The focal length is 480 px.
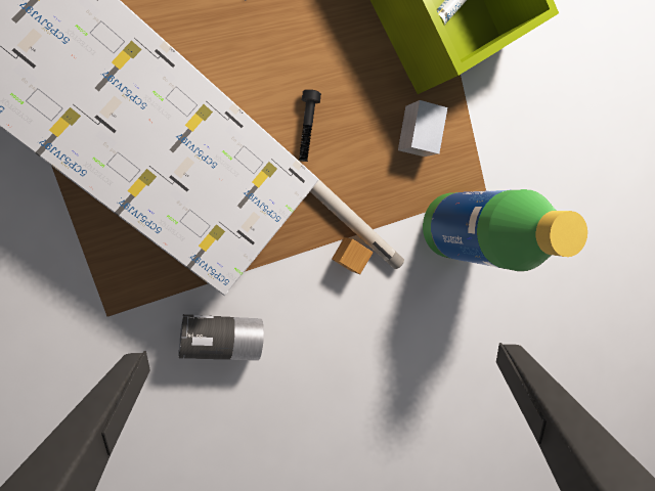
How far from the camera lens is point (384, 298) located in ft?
1.421

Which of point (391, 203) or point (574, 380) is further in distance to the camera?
point (574, 380)

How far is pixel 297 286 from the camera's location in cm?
40.9

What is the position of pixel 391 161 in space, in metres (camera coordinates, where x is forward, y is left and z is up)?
(0.424, -0.056, 0.074)

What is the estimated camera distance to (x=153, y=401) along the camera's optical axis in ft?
1.252

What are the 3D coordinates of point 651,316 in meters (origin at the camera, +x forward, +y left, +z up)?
(0.528, -0.354, -0.078)

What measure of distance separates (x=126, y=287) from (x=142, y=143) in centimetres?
11.9

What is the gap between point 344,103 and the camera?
407mm

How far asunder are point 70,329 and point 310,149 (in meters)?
0.232

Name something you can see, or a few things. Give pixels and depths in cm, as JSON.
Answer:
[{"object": "bottle", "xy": [501, 228], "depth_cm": 33.8}, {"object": "box", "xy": [144, 133], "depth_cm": 30.9}, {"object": "bolt", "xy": [308, 121], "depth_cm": 38.8}, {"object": "block", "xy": [352, 255], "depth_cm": 39.7}, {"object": "battery", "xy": [221, 338], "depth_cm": 36.1}, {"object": "marker", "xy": [357, 225], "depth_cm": 40.6}]

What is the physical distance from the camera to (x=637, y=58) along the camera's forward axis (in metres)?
0.495

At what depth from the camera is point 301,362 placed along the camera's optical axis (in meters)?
0.415

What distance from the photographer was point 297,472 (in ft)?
1.384

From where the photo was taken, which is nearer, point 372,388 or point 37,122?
point 37,122

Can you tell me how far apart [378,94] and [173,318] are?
25.2 centimetres

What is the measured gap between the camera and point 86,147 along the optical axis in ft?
0.985

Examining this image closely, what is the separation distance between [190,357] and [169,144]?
6.18 inches

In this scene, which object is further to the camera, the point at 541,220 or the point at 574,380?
the point at 574,380
